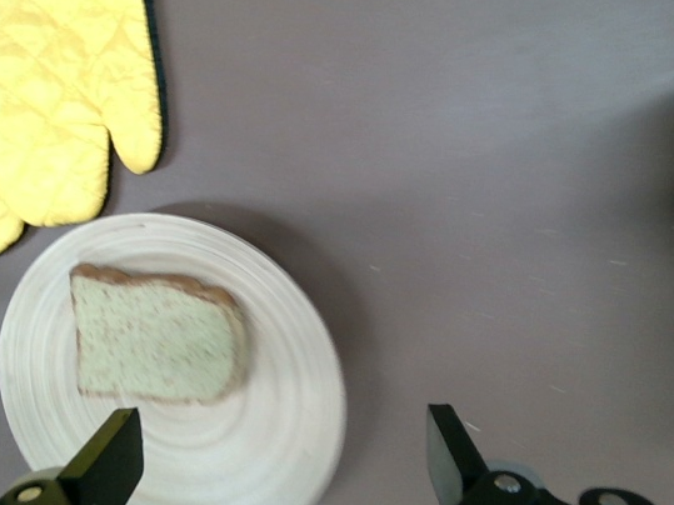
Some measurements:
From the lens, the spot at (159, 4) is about 37 cm away.
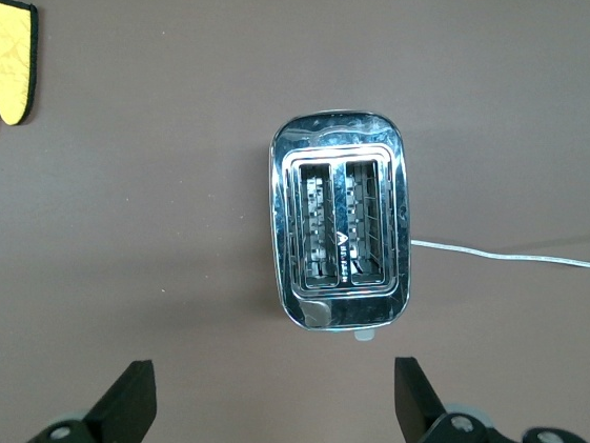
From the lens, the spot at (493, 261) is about 63 cm away.
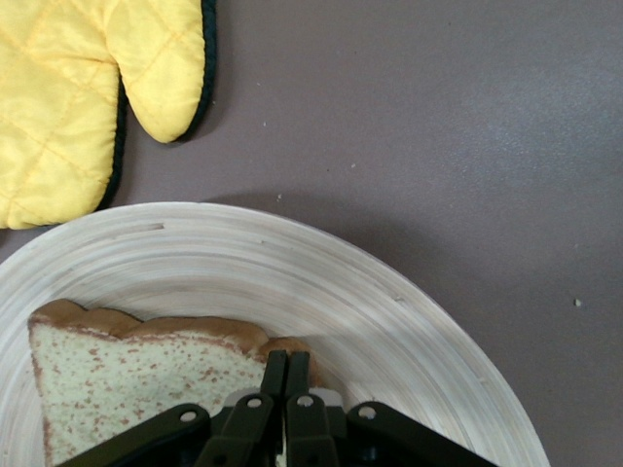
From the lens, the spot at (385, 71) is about 18 cm away.
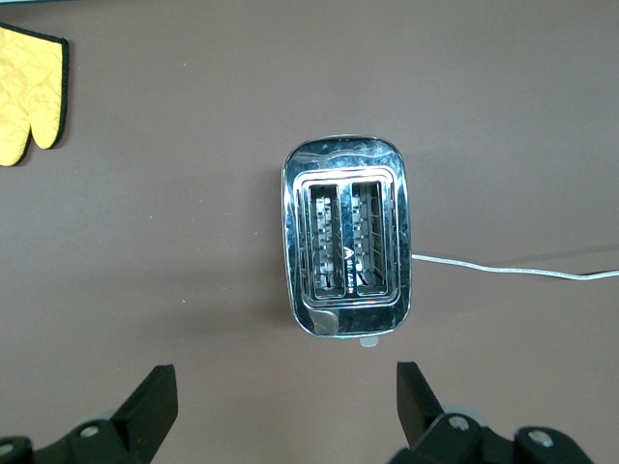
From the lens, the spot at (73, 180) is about 63 cm away.
